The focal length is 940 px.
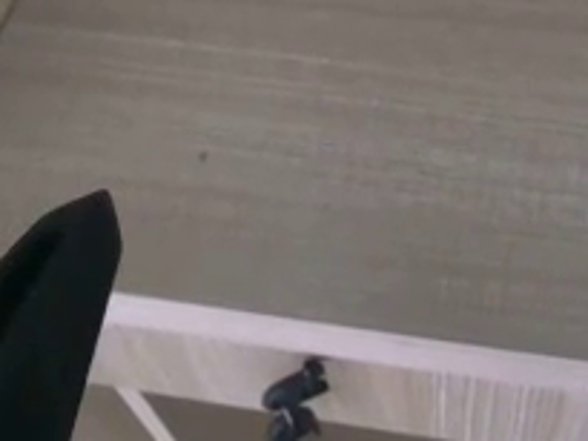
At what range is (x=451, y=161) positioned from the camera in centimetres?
39.7

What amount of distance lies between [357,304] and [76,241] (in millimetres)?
251

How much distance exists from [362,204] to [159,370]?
0.159 metres

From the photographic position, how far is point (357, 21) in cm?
44.9

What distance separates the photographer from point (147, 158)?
0.414 metres

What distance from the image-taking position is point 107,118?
429mm

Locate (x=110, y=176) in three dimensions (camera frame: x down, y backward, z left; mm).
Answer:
(-18, -411, 76)

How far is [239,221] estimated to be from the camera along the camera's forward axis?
391 millimetres

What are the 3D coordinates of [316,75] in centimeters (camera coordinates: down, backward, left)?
(-6.5, -43.2, -1.2)

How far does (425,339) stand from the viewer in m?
0.352

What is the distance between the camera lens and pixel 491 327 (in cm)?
35.1

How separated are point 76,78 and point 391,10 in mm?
150

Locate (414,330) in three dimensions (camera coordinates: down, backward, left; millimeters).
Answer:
(42, -355, -46)

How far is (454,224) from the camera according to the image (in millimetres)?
379

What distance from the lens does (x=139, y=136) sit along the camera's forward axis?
1.385 feet
